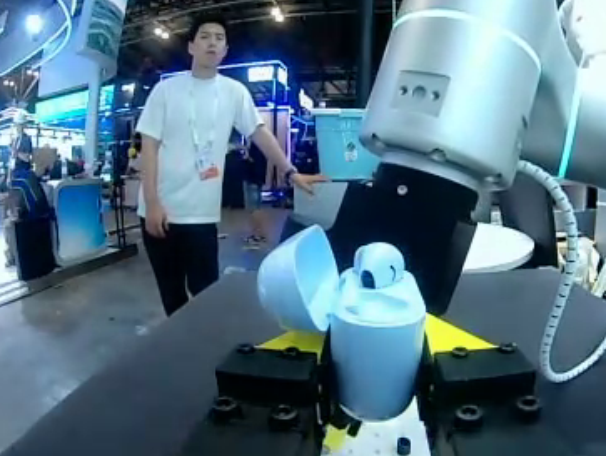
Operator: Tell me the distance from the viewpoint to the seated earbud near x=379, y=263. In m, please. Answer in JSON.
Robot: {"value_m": 0.10}
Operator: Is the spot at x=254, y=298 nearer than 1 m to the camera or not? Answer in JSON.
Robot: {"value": true}
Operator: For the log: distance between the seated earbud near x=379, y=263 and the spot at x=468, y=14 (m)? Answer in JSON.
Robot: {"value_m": 0.14}
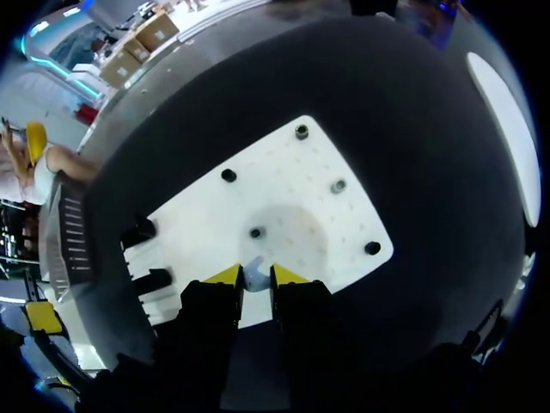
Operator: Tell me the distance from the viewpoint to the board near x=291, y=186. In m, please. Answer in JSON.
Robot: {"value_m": 0.16}
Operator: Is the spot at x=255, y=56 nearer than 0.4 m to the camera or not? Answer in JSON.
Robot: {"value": true}
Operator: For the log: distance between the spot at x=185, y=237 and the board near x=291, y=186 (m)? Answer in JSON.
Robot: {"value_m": 0.12}
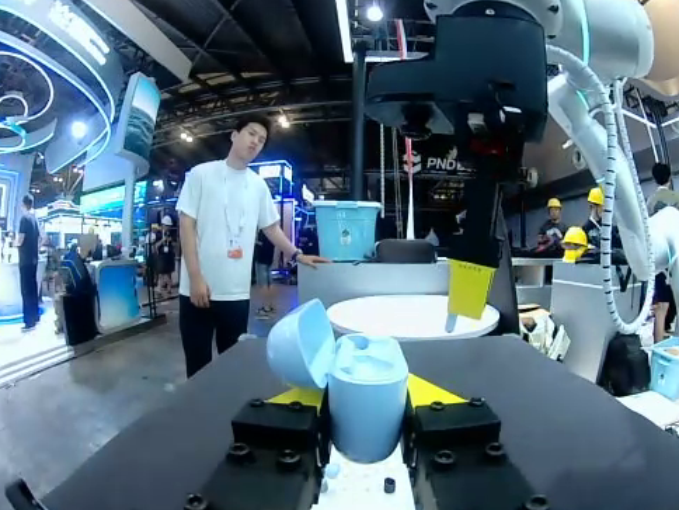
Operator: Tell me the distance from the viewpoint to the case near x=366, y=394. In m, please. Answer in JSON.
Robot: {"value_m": 0.08}
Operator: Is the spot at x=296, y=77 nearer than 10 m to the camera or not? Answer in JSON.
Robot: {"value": true}
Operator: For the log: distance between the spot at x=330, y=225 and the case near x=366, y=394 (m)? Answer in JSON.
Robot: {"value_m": 1.41}
